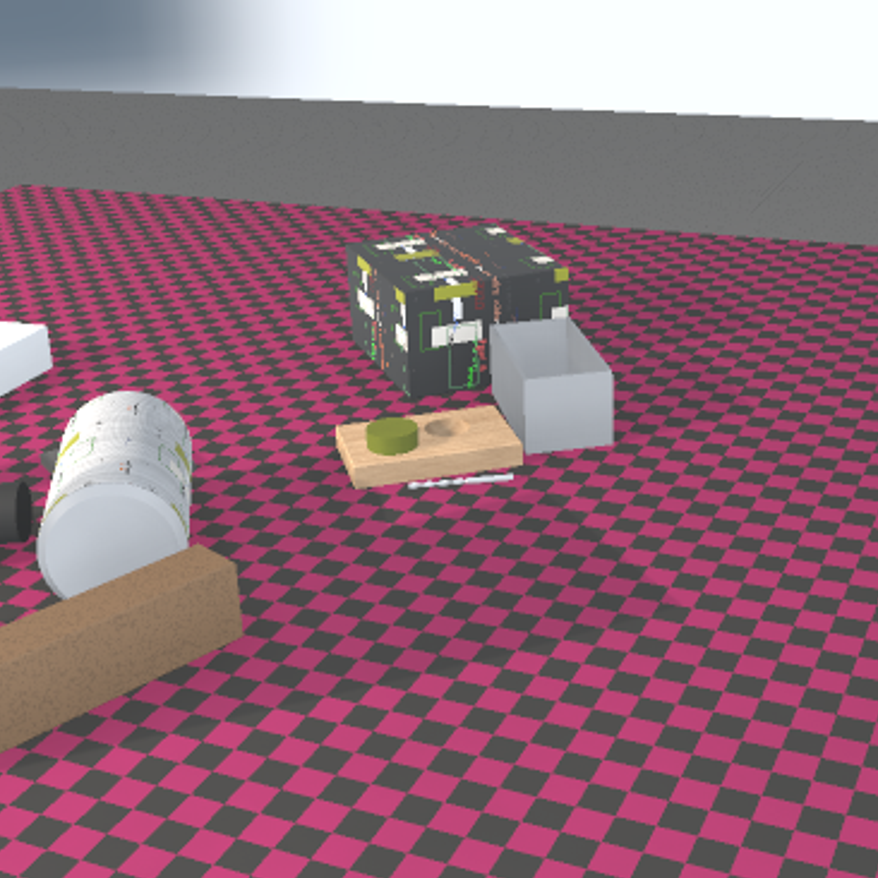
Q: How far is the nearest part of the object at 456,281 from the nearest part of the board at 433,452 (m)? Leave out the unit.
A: 0.056
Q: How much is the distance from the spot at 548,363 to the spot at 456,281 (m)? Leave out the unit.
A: 0.075
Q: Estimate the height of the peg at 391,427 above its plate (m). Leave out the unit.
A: 0.010
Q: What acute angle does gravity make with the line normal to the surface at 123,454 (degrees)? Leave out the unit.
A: 11
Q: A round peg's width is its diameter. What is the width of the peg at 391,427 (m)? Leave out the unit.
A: 0.029
